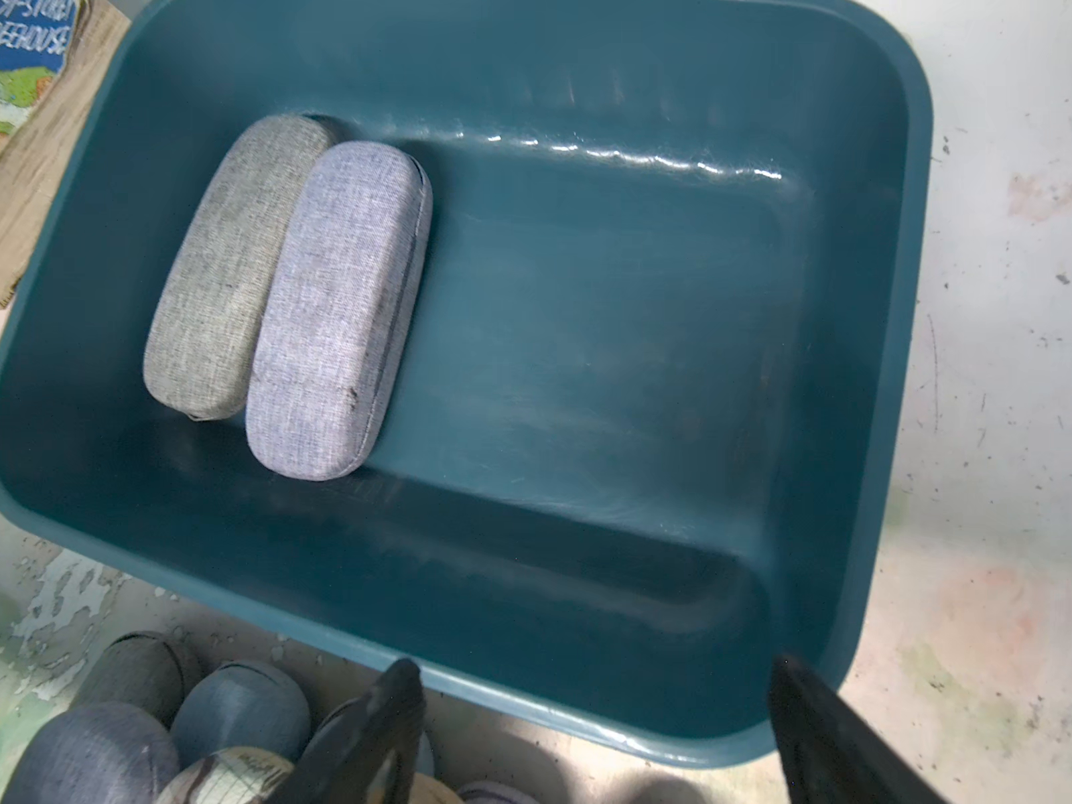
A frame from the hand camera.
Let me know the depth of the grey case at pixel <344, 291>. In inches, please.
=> 8.2 in from the camera.
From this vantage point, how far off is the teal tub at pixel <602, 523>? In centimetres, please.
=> 21.2 cm.
